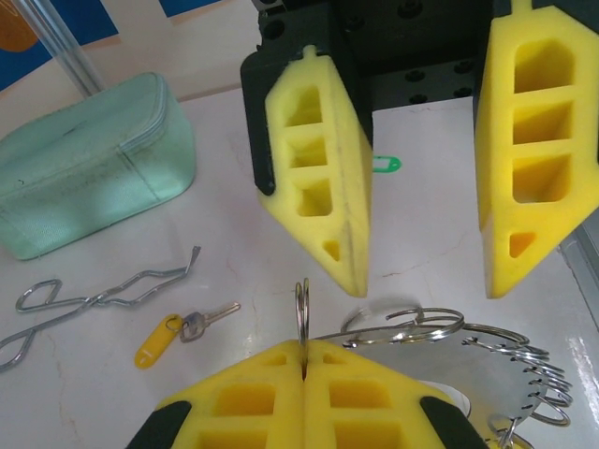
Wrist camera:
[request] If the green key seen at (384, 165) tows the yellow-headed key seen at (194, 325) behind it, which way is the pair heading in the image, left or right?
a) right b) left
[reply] a)
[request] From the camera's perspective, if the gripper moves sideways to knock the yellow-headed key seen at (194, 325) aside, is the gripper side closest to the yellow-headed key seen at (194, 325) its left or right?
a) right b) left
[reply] b)
